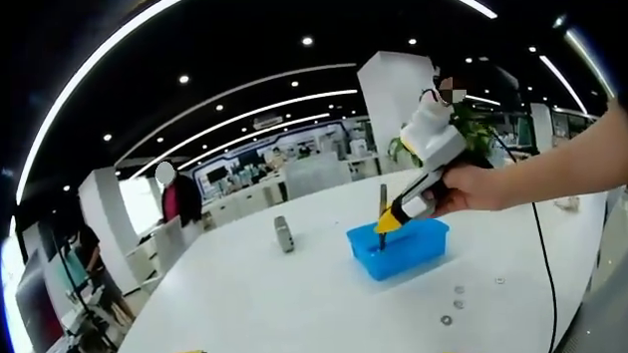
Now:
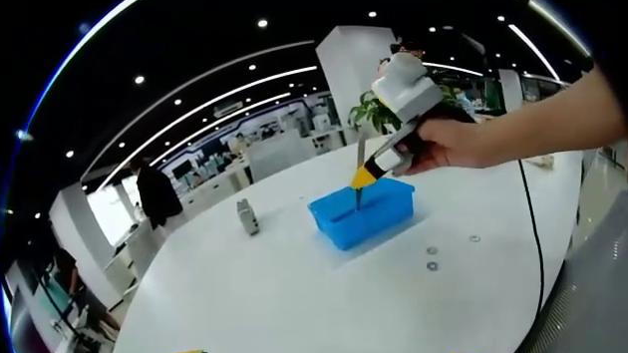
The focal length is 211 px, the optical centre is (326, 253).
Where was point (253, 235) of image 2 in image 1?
[288, 253]
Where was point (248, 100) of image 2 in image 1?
[288, 116]
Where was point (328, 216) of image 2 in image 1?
[364, 245]
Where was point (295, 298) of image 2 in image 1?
[325, 320]
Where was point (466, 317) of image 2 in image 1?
out of view
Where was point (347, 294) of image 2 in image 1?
[376, 323]
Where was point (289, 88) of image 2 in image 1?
[329, 109]
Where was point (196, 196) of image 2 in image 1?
[228, 203]
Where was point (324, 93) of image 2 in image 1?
[362, 117]
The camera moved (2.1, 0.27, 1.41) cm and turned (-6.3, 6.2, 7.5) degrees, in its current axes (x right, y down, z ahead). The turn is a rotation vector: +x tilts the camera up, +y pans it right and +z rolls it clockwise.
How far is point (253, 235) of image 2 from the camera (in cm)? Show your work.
In image 1: (288, 253)
Lens distortion: small
Corrected for the turn = (288, 253) rotated by (6.3, -6.2, -7.5) degrees = (262, 236)
Disparity in x = 262 - 253 = 9 px, too small to triangulate
Estimated depth ≈ 49.7 cm
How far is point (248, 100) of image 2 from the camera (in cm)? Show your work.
In image 1: (288, 116)
Lens distortion: too large to triangulate
Estimated depth ≈ 376.2 cm
